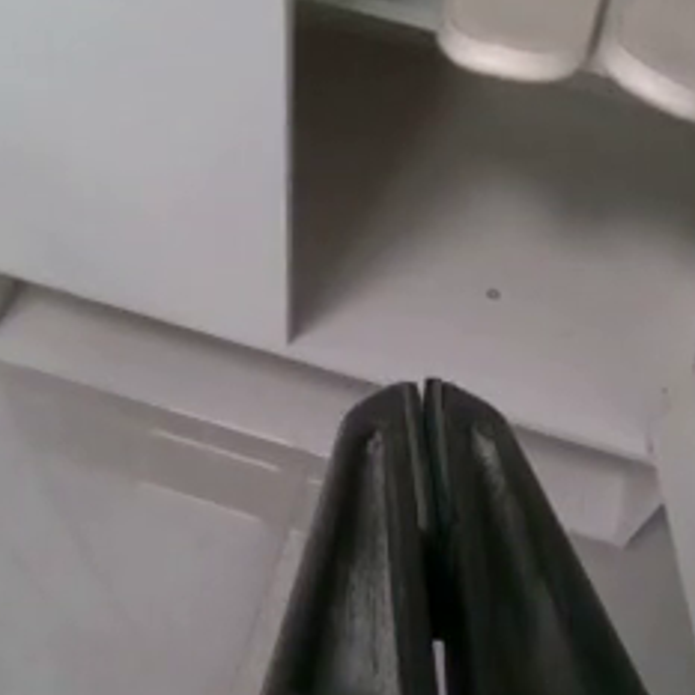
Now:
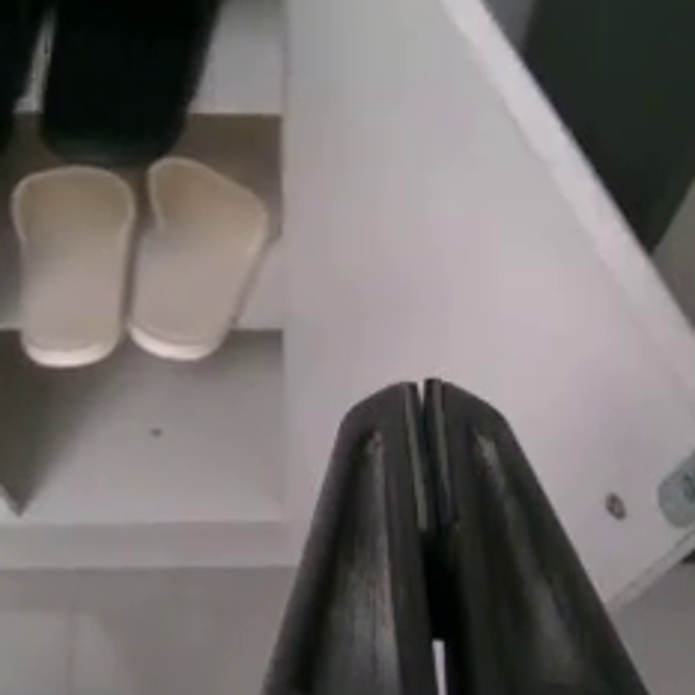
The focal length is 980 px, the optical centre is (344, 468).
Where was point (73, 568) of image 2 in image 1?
[317, 438]
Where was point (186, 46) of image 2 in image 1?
out of view
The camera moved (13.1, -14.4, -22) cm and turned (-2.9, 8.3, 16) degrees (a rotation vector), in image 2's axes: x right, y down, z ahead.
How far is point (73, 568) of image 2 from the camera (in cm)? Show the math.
Match in image 1: (317, 438)
Lens distortion: small
With the camera's turn undone = (317, 438) rotated by (2.9, -8.3, -16) degrees = (161, 417)
Parallax in y = 417 - 568 = -151 px
Pixels from centre = 417 - 468 = -51 px
Depth = (focal length * move down - pixels from centre * move ahead) / parallax = (980 * (-14.4) - (-51) * (-22)) / (-151) = (-14112 - 1122) / (-151) = -15234 / (-151) = 100.9 cm
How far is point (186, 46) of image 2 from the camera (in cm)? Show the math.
Match in image 1: out of view, so can't triangulate
Depth: about 50.1 cm
